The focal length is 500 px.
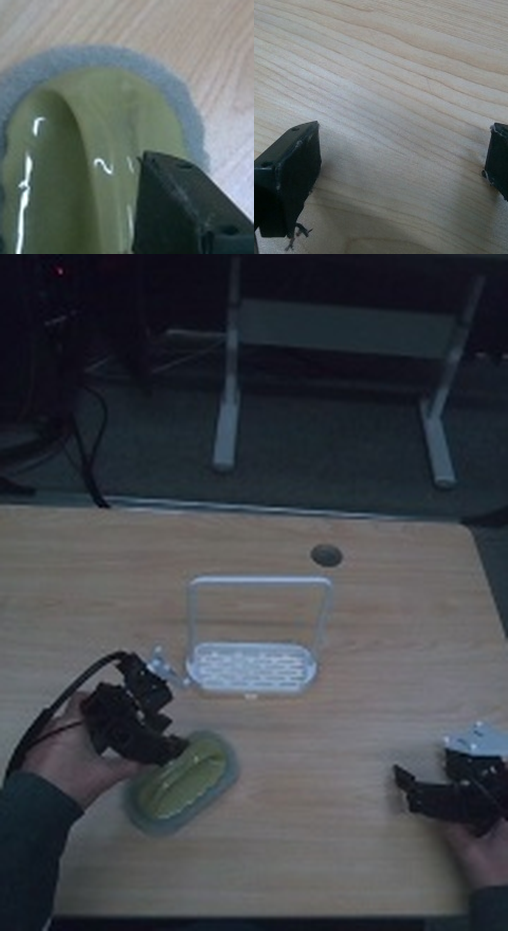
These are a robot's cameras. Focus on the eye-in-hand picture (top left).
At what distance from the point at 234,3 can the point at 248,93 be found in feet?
0.126

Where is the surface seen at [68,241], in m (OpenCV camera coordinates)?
(-0.017, 0.034, 0.145)

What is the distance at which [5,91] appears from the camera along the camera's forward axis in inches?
6.51

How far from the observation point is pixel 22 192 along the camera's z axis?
0.151m

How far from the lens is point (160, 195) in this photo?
0.313 feet

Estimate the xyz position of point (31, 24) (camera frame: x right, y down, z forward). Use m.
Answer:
(-0.038, -0.040, 0.197)

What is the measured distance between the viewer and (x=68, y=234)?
0.146 metres

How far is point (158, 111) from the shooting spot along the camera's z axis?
0.154 meters

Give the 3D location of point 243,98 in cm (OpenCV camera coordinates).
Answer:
(4.4, -1.1, 21.2)

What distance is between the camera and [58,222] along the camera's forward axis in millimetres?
147

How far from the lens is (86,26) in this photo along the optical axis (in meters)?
0.203

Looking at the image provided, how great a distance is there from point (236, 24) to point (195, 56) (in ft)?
0.076

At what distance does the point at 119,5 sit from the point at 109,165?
9.1cm

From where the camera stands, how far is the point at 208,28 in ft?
0.710

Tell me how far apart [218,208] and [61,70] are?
98 millimetres

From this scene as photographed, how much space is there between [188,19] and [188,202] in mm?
140

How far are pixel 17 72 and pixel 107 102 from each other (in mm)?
40

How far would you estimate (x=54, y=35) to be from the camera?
19.8 centimetres
